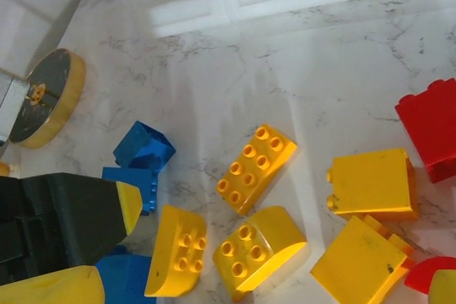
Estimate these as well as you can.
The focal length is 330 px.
If the picture were flipped upside down, would the curved yellow brick at (260, 252) be above the red brick at (444, 128)?
Answer: yes
Compared with the red brick at (444, 128), which side edge of the frame is the curved yellow brick at (260, 252) farther from, left or right?
Answer: right
In a mirror-image copy of this photo, is the curved yellow brick at (260, 252) to the right or left of the red brick at (444, 128)?
Answer: right
